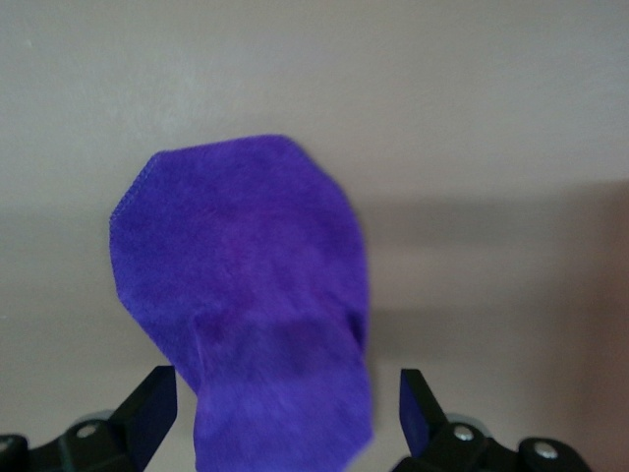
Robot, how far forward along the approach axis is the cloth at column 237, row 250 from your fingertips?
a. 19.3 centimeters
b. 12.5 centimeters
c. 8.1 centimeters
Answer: c.
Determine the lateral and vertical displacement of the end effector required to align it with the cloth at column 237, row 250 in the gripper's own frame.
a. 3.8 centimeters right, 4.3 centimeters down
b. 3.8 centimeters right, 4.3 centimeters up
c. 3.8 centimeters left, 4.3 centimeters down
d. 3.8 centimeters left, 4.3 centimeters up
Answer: d.
